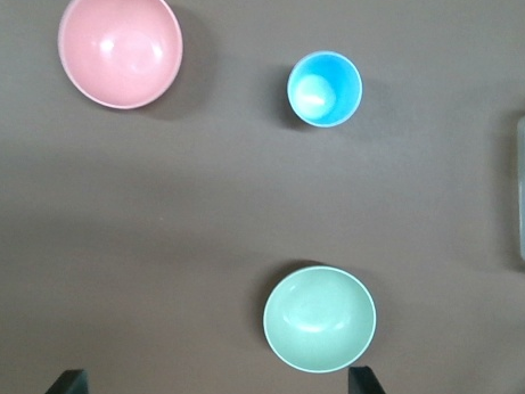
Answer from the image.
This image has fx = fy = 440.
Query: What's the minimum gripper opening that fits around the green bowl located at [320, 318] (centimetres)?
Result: approx. 13.8 centimetres
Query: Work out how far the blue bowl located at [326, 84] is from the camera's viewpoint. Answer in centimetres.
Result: approx. 52.3 centimetres
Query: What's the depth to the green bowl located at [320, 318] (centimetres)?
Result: approx. 57.5 centimetres
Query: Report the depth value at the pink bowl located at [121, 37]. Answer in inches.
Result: approx. 20.4 inches
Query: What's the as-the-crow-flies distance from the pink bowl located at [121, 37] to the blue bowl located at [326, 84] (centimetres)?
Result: approx. 24.9 centimetres
